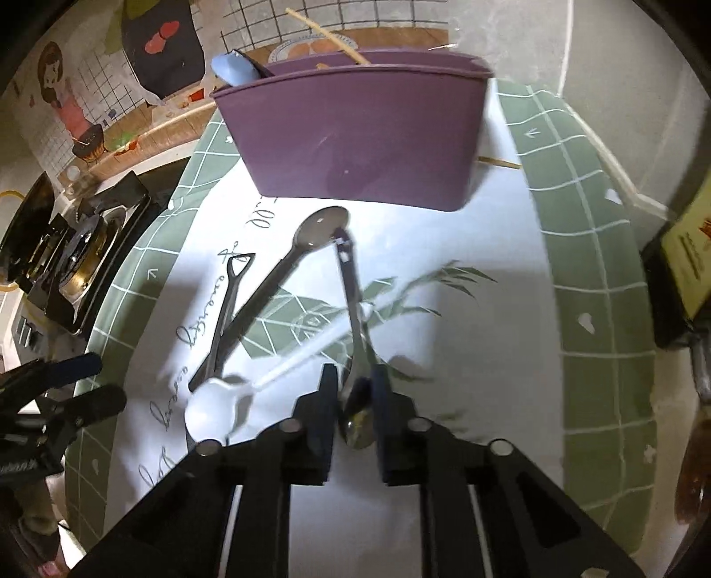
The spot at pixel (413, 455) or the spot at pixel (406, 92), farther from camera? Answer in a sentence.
It's the spot at pixel (406, 92).
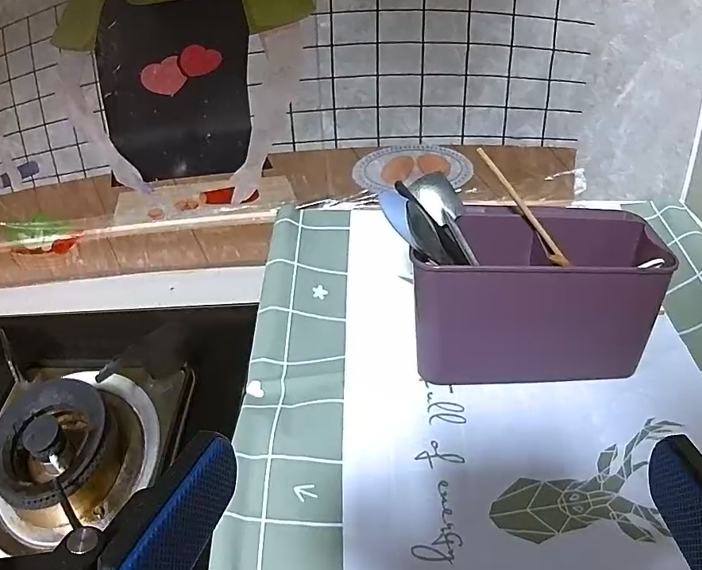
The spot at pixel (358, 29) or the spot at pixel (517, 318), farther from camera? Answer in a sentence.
It's the spot at pixel (358, 29).
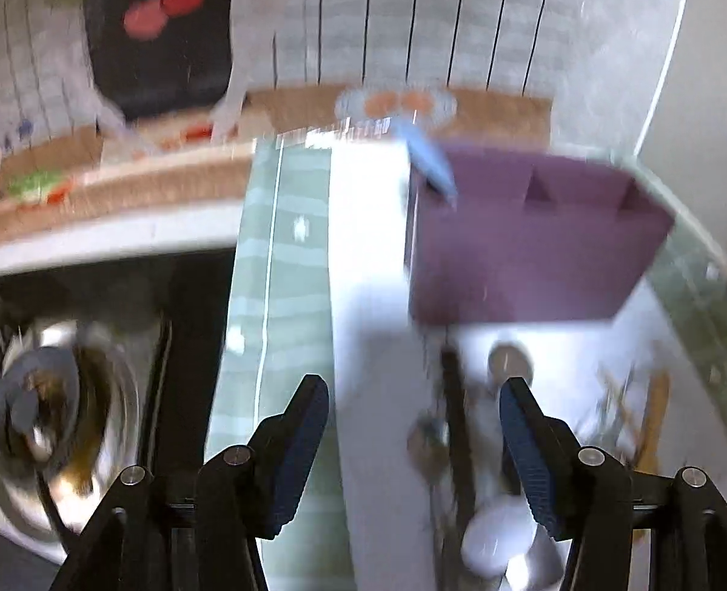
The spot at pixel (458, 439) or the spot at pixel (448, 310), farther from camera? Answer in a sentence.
It's the spot at pixel (448, 310).
